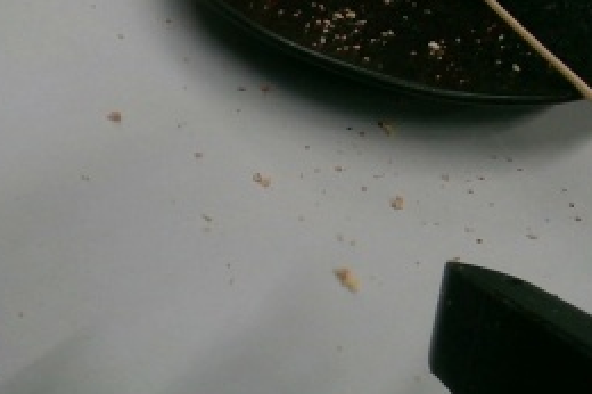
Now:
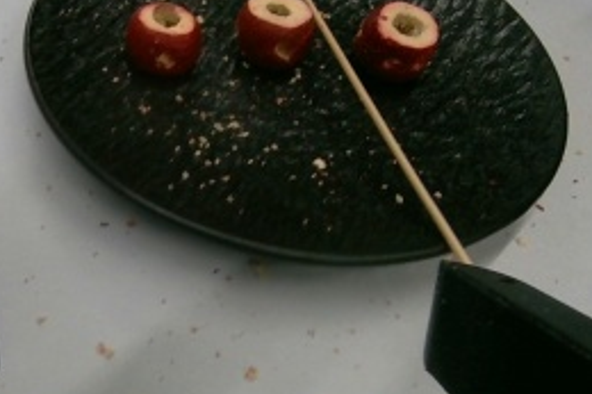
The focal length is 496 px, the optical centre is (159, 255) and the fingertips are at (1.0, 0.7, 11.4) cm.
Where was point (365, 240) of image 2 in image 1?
[498, 88]
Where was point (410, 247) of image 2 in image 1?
[541, 93]
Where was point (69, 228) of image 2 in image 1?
[210, 89]
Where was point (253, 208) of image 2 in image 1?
[389, 66]
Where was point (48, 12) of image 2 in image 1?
out of view
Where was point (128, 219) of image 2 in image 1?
[264, 86]
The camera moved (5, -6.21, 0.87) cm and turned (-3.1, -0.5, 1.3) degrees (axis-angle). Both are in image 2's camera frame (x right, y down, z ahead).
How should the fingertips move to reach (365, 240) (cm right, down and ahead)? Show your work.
Same point in image 1: (498, 88)
Lens distortion: small
Without the rotation = (498, 88) rotated by (3.1, 0.5, -1.3) degrees = (507, 48)
Disparity in y = 48 − 240 = -192 px
Pixels from centre = 48 − 255 = -207 px
Depth = (focal length × move down − pixels from centre × move ahead) ÷ disparity = (496 × (-6.21) − (-207) × 0.87) ÷ (-192) = (-3080.16 − (-180.09)) ÷ (-192) = -2900.07 ÷ (-192) = 15.1 cm
Right of the camera = (x − centre x) × depth ÷ focal length = (365 − 159) × 15.1 ÷ 496 = 6.3 cm
Down from the camera = (y − centre y) × depth ÷ focal length = (240 − 255) × 15.1 ÷ 496 = -0.5 cm
Offset = (right, down, depth) − fingertips = (6.3, -0.5, 15.1) − (1.0, 0.7, 11.4) = (5.3, -1.2, 3.7) cm
Between the fingers? no
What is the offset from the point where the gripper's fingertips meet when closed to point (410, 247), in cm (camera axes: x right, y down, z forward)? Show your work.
Same point in image 1: (541, 93)
Lens distortion: small
Without the rotation = (541, 93) rotated by (3.1, 0.5, -1.3) degrees = (552, 53)
Disparity in y = 53 − 247 = -194 px
Pixels from centre = 53 − 255 = -202 px
Depth = (focal length × move down − pixels from centre × move ahead) ÷ disparity = (496 × (-6.21) − (-202) × 0.87) ÷ (-194) = (-3080.16 − (-175.74)) ÷ (-194) = -2904.42 ÷ (-194) = 15.0 cm
Right of the camera = (x − centre x) × depth ÷ focal length = (410 − 159) × 15.0 ÷ 496 = 7.6 cm
Down from the camera = (y − centre y) × depth ÷ focal length = (247 − 255) × 15.0 ÷ 496 = -0.2 cm
Offset = (right, down, depth) − fingertips = (7.6, -0.2, 15.0) − (1.0, 0.7, 11.4) = (6.6, -0.9, 3.6) cm
Between the fingers? no
